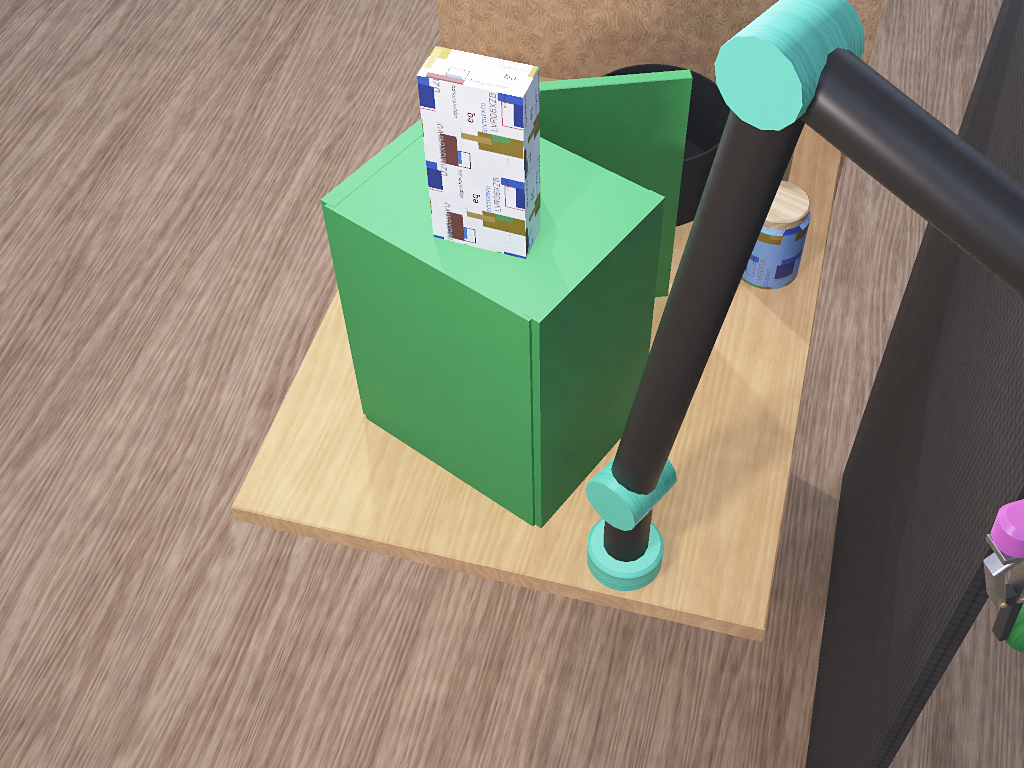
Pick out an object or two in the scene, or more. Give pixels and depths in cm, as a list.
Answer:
- box [482,149]: 101.0 cm

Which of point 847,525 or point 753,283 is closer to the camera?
point 753,283

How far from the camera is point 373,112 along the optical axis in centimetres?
309.1

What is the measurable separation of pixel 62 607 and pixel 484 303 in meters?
1.486

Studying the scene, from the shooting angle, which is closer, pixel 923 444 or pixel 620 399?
pixel 620 399

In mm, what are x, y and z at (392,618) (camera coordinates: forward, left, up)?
(2201, 217, -426)

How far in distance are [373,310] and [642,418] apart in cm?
32.8

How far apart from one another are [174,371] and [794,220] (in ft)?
5.127

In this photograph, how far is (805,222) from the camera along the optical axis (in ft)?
4.753

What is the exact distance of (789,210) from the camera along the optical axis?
1.438m

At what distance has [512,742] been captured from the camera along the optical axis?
205.1 cm

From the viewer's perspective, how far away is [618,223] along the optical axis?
3.678ft

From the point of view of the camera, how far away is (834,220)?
2.809 meters

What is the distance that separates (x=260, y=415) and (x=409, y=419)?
122.9 centimetres

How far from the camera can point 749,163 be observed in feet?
2.501

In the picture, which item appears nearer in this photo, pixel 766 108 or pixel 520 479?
pixel 766 108

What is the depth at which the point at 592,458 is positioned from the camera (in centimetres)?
133.7

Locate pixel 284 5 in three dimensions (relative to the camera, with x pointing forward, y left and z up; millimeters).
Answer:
(3389, 636, 1058)
